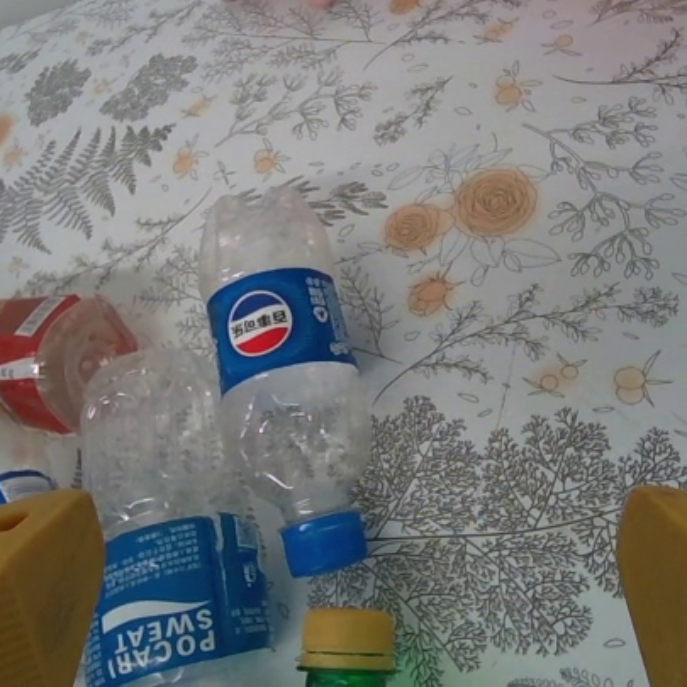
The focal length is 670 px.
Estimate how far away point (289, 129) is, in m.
0.388
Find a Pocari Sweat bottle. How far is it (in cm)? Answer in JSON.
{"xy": [160, 552], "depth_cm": 22.5}
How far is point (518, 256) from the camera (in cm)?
30.0
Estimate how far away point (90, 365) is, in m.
0.307
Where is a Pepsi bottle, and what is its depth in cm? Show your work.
Location: (279, 365)
Opposite edges: (257, 200), (320, 573)
Size in the image = √((320 - 257)² + (573 - 200)²) = 378 px
Physical size ≈ 14.8 cm
Distance = focal length × physical size / size in the image = 670 × 14.8 / 378 = 26.2 cm
